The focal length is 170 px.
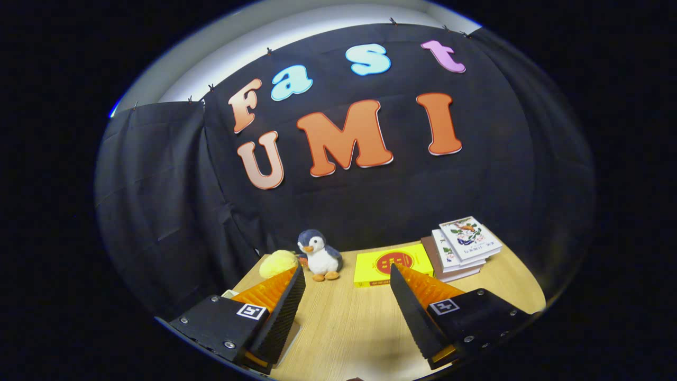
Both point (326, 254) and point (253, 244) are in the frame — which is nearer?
point (326, 254)

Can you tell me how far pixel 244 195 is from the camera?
0.95 metres

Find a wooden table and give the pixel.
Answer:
[344, 328]

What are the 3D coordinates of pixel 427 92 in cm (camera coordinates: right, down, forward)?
(33.8, -49.2, 52.9)

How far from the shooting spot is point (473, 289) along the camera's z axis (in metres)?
0.33

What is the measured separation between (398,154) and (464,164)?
296mm

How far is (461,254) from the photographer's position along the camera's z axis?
396 mm

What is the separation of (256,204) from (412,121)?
958 mm

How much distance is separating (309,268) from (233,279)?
0.74 m

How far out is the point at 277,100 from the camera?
0.69m

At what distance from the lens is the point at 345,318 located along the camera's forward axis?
37.7 cm

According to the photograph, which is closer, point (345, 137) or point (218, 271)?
point (345, 137)

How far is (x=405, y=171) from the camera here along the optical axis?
0.66m

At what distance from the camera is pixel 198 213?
80.1cm

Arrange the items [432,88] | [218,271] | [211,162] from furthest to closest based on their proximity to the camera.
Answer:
[211,162], [218,271], [432,88]

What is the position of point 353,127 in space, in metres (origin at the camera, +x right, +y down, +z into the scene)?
(0.036, -0.325, 0.651)

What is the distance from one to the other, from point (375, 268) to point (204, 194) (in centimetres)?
109.1

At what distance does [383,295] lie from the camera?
440mm
